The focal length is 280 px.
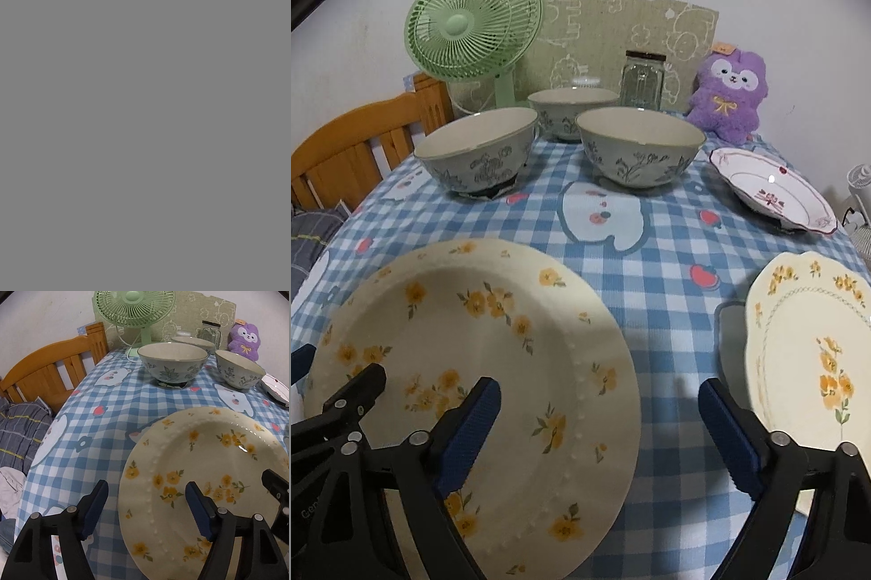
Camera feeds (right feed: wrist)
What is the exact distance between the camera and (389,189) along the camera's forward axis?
11.89 inches

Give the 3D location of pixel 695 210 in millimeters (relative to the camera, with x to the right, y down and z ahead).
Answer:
(109, -78, 242)

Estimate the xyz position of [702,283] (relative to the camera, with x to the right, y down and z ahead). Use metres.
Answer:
(0.089, -0.006, 0.189)

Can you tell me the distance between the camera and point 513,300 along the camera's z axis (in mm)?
152

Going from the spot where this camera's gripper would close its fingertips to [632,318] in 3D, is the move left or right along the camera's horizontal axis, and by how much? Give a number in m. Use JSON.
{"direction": "right", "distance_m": 0.023}

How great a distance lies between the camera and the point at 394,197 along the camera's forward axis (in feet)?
0.923

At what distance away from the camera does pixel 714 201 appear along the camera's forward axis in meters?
0.263

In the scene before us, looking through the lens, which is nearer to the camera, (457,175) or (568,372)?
(568,372)

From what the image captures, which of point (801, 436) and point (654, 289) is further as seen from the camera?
point (654, 289)

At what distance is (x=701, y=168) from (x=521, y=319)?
0.303 metres

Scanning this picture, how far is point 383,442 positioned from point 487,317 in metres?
0.104

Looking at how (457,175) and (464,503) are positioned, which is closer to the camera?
(464,503)

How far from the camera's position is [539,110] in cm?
29.6

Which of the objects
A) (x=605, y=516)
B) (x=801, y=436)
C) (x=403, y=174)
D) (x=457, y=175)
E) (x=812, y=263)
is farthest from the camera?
(x=403, y=174)

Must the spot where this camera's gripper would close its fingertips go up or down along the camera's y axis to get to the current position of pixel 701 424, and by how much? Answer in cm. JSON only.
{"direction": "down", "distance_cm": 3.0}

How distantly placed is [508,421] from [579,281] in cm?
8.2

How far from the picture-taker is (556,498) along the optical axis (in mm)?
84

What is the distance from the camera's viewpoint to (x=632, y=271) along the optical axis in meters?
0.196

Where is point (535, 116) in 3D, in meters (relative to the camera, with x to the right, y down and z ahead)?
(-0.046, -0.167, 0.223)

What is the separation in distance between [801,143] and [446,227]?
76.8cm

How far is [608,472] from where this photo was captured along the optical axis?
0.089 m

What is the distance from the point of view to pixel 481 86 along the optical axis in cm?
46.0

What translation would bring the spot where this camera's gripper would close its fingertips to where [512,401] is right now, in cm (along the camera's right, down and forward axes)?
(-4.6, 1.3, 0.5)

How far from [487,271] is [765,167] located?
377 millimetres

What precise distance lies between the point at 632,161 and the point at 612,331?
0.152m

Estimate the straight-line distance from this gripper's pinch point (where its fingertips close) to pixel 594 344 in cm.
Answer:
2.0

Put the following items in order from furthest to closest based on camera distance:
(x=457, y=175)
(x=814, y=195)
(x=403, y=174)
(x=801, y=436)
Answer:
(x=403, y=174) > (x=814, y=195) > (x=457, y=175) > (x=801, y=436)
